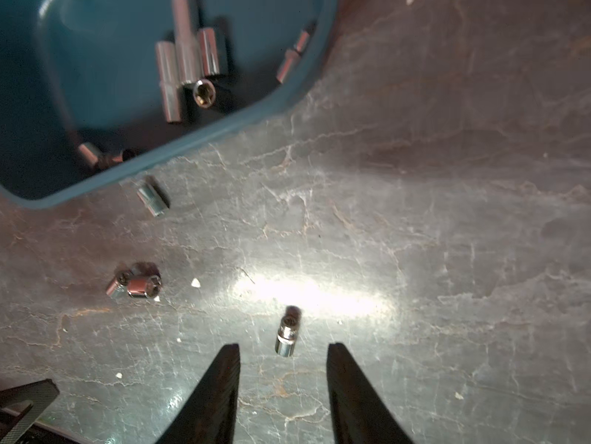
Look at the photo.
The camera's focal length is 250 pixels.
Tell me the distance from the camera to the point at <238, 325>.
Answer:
21.8 cm
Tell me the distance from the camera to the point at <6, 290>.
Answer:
27.7 cm
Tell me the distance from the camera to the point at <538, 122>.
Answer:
14.7 cm
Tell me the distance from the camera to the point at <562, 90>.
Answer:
14.2 cm
